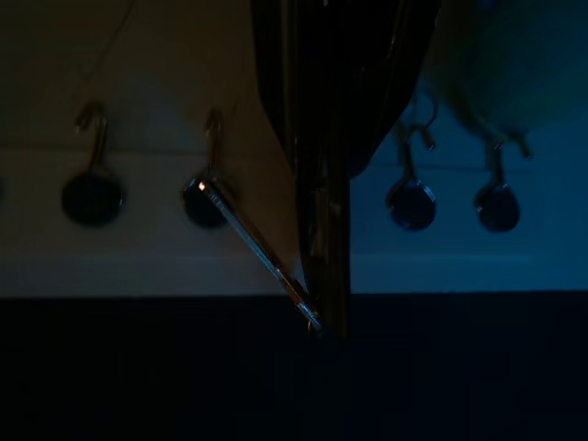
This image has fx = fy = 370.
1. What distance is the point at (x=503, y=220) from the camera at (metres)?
0.155
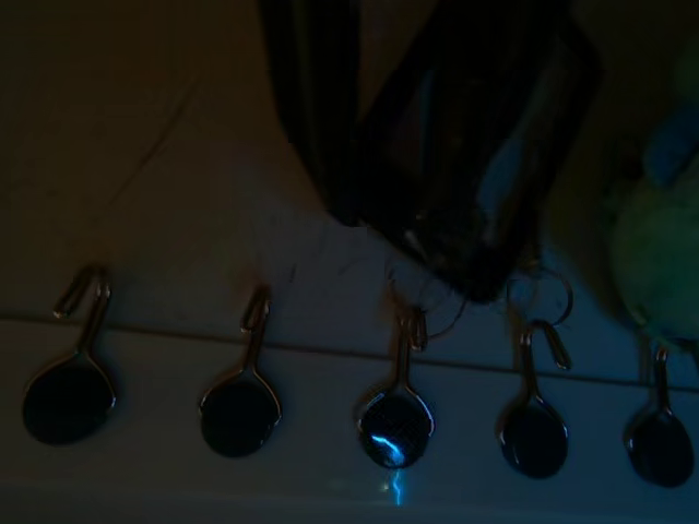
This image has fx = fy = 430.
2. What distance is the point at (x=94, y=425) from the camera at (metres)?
0.106
